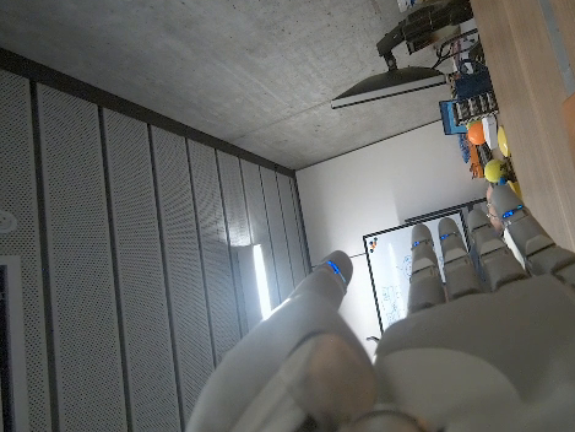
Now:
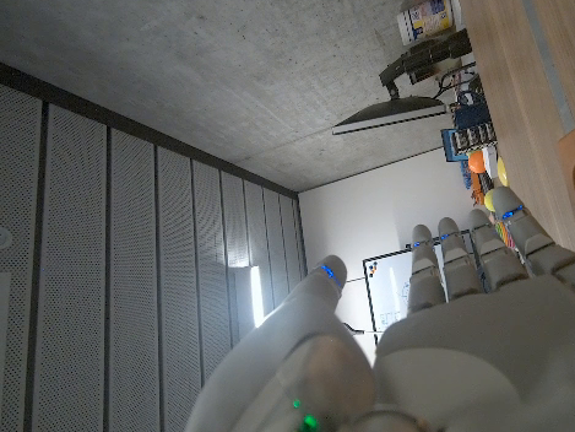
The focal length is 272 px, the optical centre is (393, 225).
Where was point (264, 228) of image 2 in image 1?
[263, 207]
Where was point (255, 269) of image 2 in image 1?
[257, 247]
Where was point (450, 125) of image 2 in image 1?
[449, 97]
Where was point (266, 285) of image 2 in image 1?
[269, 263]
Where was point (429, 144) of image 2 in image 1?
[427, 116]
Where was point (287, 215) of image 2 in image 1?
[285, 193]
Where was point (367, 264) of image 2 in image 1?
[367, 240]
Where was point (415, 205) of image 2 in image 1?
[413, 180]
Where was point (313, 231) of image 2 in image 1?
[312, 209]
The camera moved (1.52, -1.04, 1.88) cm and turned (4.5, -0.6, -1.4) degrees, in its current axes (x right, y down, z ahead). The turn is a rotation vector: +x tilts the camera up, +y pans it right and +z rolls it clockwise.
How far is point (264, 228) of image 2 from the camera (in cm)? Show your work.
In image 1: (263, 207)
Lens distortion: small
Without the rotation = (263, 207) rotated by (-4.5, 0.6, 1.4) degrees = (267, 225)
Shift in x = 267 - 264 = 3 px, too small to triangulate
Depth ≈ 210.7 cm
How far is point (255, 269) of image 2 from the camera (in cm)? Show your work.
In image 1: (257, 247)
Lens distortion: small
Without the rotation = (257, 247) rotated by (-4.5, 0.6, 1.4) degrees = (259, 265)
Shift in x = 259 - 255 = 4 px, too small to triangulate
Depth ≈ 179.3 cm
